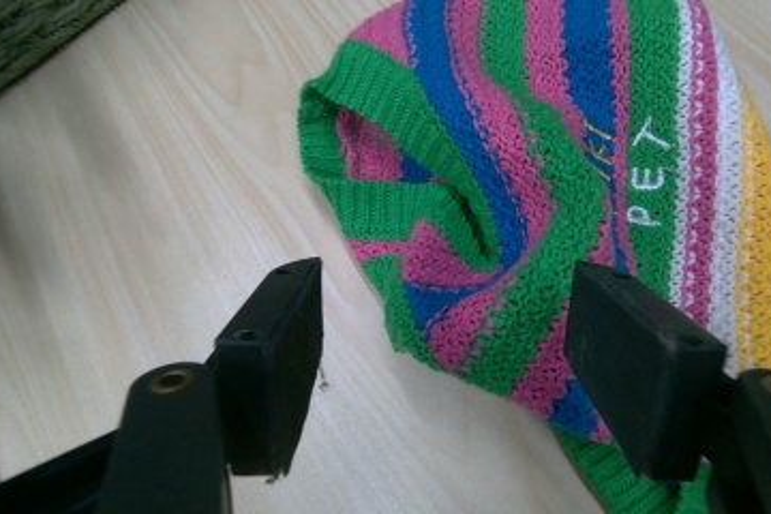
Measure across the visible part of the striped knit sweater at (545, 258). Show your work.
Physical size ~ 12.7 cm
Edge pixels: (391, 335), (770, 146)
Size in the image = sqrt((770 - 391)**2 + (335 - 146)**2) = 424 px
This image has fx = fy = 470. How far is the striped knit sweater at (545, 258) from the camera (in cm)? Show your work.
Distance from the camera = focal length * physical size / size in the image = 470 * 12.7 / 424 = 14.1 cm
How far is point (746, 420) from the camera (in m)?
0.061
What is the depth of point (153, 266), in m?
0.208
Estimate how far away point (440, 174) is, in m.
0.160
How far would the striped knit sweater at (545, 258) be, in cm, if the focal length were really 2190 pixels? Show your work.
Distance from the camera = focal length * physical size / size in the image = 2190 * 12.7 / 424 = 65.6 cm
